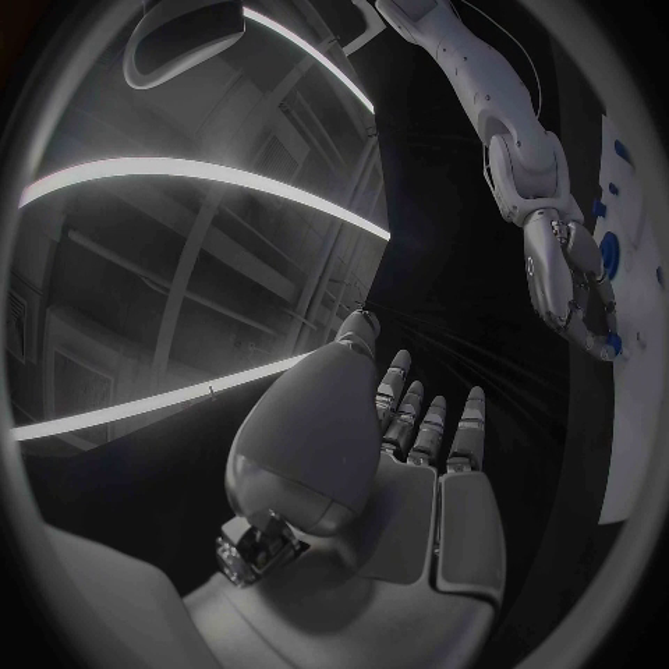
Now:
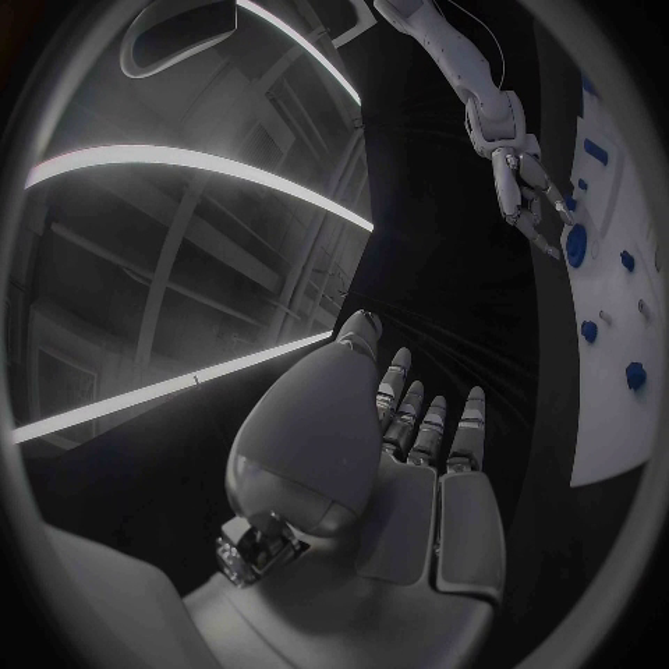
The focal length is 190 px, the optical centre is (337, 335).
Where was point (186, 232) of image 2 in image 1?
[203, 242]
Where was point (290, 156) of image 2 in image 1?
[305, 167]
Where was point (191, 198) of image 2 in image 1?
[208, 209]
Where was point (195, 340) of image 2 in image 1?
[212, 348]
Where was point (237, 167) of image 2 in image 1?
[253, 179]
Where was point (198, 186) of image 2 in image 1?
[215, 197]
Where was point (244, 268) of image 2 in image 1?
[261, 278]
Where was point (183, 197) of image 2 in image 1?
[200, 208]
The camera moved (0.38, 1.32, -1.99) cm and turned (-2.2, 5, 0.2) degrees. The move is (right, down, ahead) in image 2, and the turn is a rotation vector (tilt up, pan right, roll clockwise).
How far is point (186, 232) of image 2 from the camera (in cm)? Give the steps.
Same point in image 1: (203, 242)
Lens distortion: too large to triangulate
Depth by eye ≈ 159.2 cm
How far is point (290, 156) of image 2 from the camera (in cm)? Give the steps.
Same point in image 1: (305, 167)
Lens distortion: too large to triangulate
Depth by eye ≈ 223.5 cm
